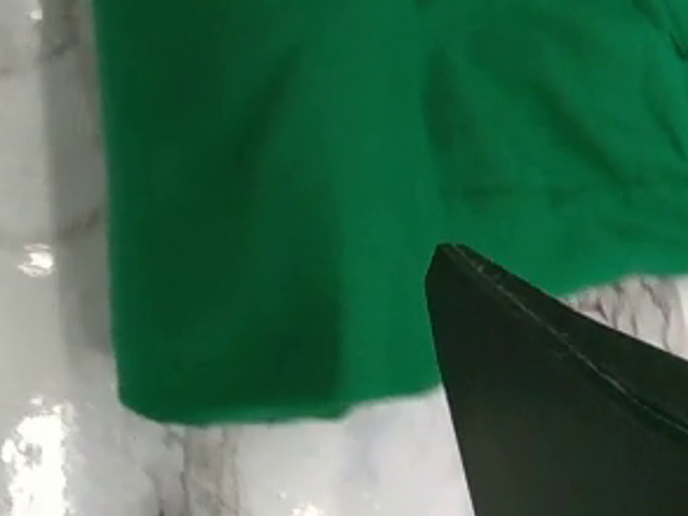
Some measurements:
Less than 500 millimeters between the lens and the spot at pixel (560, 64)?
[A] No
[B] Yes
[B]
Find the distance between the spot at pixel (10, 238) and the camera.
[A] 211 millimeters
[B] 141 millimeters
[A]
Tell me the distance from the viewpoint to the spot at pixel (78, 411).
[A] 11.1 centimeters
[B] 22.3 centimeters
[B]
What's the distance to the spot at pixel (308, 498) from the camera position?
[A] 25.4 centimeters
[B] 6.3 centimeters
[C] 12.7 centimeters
[A]
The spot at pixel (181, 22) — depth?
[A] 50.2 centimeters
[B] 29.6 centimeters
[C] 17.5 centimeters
[C]
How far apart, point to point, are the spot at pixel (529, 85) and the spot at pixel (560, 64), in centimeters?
1.1 centimeters
